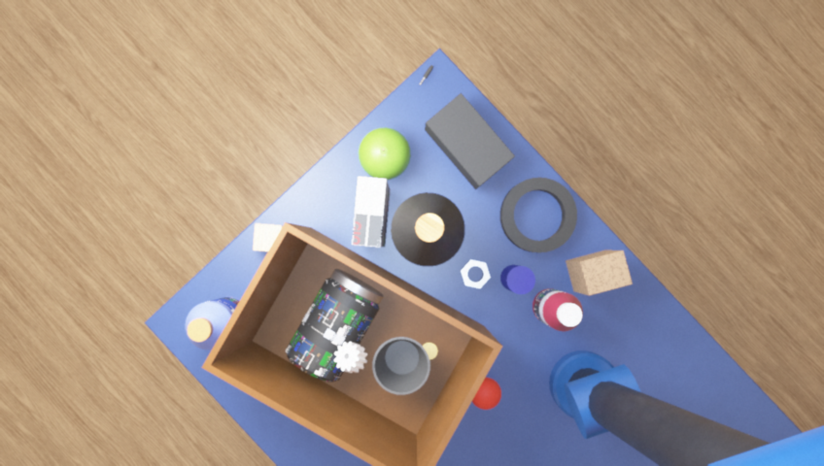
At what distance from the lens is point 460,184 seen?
3.472 ft

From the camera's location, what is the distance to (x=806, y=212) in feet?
5.465

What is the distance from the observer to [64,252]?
5.461ft

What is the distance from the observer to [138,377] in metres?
1.658

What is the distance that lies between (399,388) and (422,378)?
35 mm

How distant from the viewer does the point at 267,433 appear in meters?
1.051

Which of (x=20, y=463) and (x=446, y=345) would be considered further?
(x=20, y=463)

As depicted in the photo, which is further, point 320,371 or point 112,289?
point 112,289

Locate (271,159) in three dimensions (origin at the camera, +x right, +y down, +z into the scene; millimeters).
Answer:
(-336, -175, 1669)

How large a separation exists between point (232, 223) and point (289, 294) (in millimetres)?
670

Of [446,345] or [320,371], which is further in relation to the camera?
[446,345]

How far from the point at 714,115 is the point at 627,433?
1184 mm

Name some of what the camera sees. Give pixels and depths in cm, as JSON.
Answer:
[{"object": "nut", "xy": [481, 280], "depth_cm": 103.5}]

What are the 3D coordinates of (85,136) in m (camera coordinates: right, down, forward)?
(-0.782, -0.231, 1.670)

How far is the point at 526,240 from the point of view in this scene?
1.032 metres

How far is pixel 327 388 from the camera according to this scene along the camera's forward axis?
1.023 m

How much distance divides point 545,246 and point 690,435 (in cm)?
49.5

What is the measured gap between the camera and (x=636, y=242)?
166.4 centimetres
